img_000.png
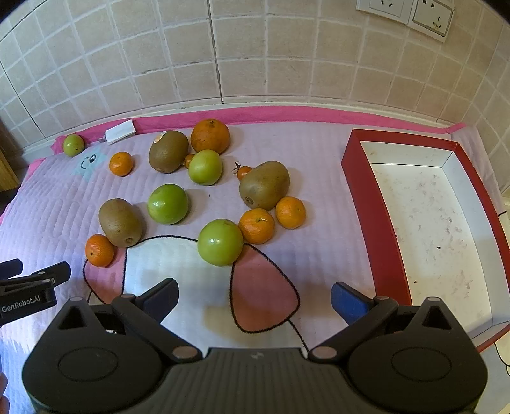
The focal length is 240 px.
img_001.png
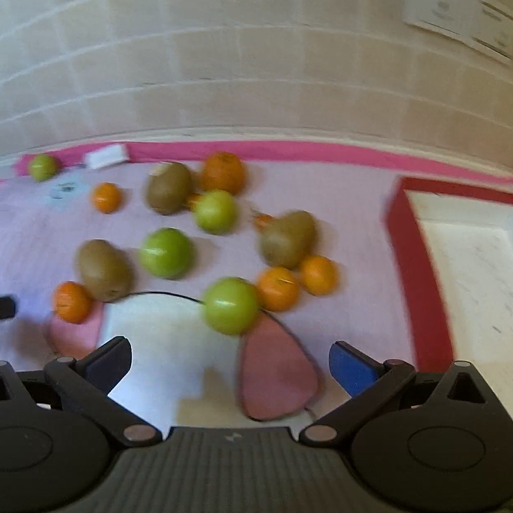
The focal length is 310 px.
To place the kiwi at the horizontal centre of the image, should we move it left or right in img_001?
Right
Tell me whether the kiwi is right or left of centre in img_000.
Left
